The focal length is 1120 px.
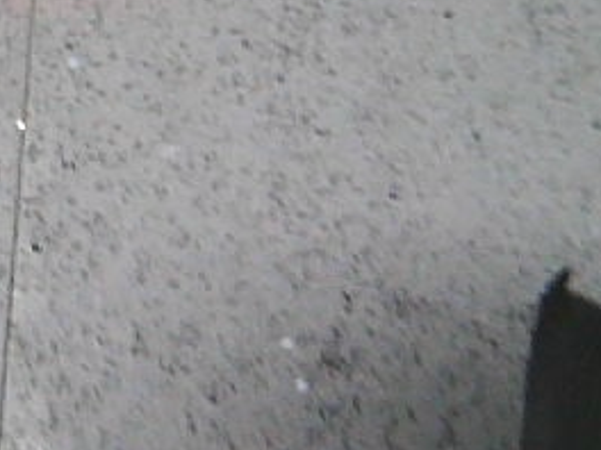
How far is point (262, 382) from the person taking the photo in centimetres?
28.8

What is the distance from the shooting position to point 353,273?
29.6 centimetres

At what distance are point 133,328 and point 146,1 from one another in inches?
3.79

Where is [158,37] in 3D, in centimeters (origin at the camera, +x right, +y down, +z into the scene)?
(-4.0, -5.4, 31.7)

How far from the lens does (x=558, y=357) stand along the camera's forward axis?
113mm

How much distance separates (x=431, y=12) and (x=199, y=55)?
0.216ft

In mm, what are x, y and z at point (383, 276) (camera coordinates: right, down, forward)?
(21, 13, 295)

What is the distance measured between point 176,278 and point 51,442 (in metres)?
0.05

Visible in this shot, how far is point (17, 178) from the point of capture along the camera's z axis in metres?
0.30

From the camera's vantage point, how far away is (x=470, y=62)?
31.2 cm

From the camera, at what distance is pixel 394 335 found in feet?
0.95

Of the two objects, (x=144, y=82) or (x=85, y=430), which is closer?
(x=85, y=430)

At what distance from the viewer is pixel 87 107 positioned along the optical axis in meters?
0.31

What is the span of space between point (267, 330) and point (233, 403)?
0.02 metres

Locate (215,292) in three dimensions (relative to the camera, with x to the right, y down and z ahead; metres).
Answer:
(-0.022, 0.017, 0.294)

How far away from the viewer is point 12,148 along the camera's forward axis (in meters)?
0.31

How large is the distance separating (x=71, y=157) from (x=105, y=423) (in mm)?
72

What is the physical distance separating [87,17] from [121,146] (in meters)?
0.04

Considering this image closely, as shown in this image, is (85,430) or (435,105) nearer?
(85,430)

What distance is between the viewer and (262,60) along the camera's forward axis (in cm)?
31.4
